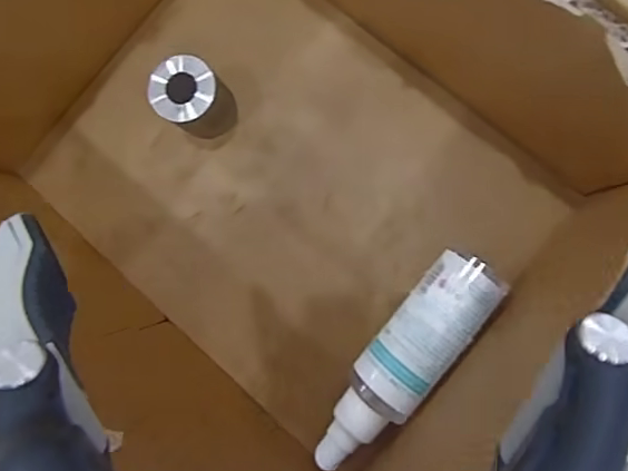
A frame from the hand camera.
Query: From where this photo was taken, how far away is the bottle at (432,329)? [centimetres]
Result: 28 cm
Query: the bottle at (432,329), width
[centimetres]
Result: 4 cm
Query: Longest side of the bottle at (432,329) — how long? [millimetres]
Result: 147 mm
